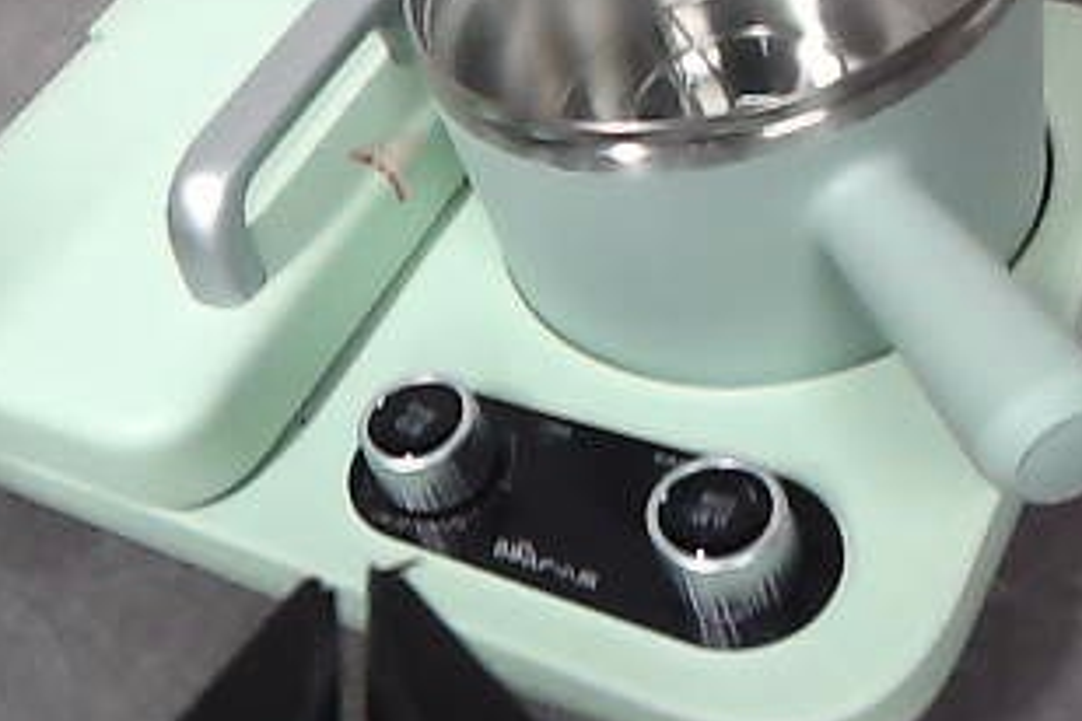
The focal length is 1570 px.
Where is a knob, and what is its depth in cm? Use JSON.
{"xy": [428, 439], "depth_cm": 41.5}
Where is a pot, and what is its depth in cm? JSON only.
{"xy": [723, 26], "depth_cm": 41.6}
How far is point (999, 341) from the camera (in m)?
0.316
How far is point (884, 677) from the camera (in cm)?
34.7
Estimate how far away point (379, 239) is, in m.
0.477
